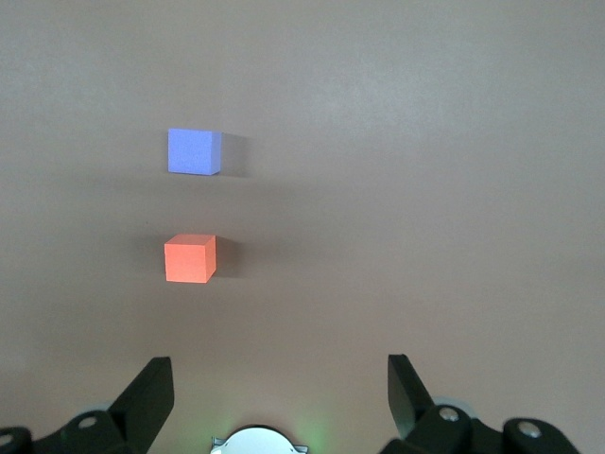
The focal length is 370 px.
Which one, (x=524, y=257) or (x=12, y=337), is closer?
(x=524, y=257)

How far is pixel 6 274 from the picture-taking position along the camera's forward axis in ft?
2.041

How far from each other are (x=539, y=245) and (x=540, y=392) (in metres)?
0.282

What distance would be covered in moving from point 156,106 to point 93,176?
154mm

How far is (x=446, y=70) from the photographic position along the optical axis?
20.65 inches

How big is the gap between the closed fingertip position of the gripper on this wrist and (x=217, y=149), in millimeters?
430

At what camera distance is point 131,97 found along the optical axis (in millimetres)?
546

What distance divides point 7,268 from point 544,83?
2.967ft

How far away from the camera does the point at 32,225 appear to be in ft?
1.968

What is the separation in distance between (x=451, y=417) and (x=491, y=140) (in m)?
0.539

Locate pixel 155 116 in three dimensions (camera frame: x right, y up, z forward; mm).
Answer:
(-227, 169, 552)

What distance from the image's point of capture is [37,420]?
698mm

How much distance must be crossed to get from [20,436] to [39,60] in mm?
622

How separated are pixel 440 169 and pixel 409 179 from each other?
4.9cm

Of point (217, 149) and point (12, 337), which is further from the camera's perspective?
point (12, 337)

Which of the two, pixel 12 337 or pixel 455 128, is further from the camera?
pixel 12 337

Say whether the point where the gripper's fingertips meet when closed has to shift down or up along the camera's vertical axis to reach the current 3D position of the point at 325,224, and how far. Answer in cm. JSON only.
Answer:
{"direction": "up", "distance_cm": 6.6}

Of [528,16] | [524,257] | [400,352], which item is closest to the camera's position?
[528,16]

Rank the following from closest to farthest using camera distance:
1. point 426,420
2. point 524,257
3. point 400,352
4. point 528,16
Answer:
point 426,420
point 528,16
point 524,257
point 400,352

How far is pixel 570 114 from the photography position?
535 millimetres

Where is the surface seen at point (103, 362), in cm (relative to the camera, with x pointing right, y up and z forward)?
(-36.8, -24.5, 66.2)

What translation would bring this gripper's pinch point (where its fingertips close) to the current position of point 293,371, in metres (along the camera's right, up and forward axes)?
(-0.010, -0.197, 0.492)

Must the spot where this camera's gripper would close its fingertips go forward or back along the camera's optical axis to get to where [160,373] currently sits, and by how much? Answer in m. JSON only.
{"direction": "back", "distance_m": 0.027}

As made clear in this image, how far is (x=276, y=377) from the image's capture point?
66.0 centimetres

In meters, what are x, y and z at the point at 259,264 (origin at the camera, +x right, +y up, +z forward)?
(-0.075, -0.059, 0.607)

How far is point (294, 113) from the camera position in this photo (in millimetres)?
545

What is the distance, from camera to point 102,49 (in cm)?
53.0
